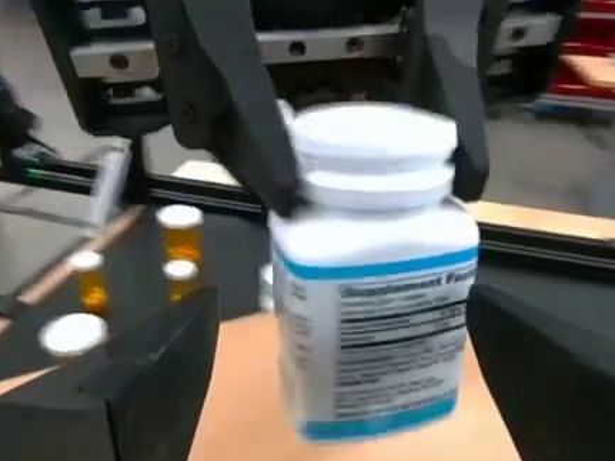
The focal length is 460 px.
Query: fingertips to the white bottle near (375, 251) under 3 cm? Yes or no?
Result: Yes.
